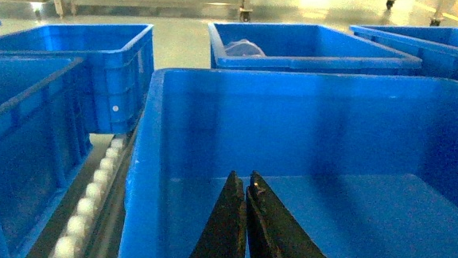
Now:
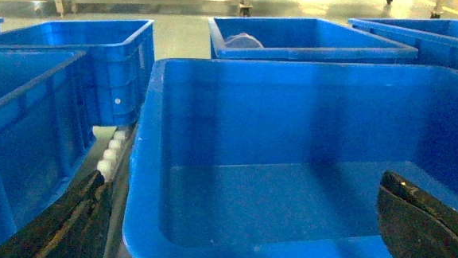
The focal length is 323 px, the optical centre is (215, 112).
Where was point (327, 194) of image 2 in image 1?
[329, 209]
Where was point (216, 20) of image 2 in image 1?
[216, 25]
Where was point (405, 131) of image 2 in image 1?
[408, 144]
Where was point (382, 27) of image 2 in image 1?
[384, 35]
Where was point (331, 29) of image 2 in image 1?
[332, 37]
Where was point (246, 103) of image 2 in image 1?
[247, 115]
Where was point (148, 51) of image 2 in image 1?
[147, 56]
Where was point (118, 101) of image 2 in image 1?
[115, 109]
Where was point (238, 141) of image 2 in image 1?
[238, 153]
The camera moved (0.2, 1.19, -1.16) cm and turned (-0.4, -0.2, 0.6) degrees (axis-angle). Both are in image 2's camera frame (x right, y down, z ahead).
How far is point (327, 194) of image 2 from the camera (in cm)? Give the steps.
In image 1: (329, 209)
Lens distortion: small
Corrected for the turn = (329, 209) rotated by (0.4, 0.2, -0.6) degrees = (331, 205)
Disparity in y = 205 − 194 = 11 px
Pixels from centre = 205 − 112 = 93 px
Depth = (focal length × move down − pixels from centre × move ahead) ÷ disparity = (323 × 1.19 − 93 × (-1.16)) ÷ 11 = (384.37 − (-107.88)) ÷ 11 = 492.25 ÷ 11 = 44.8 cm
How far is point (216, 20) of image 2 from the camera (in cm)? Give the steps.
In image 1: (216, 25)
Lens distortion: small
Corrected for the turn = (216, 25) rotated by (0.4, 0.2, -0.6) degrees = (216, 23)
Disparity in y = 23 − 20 = 3 px, too small to triangulate
Estimated depth ≈ 95.2 cm
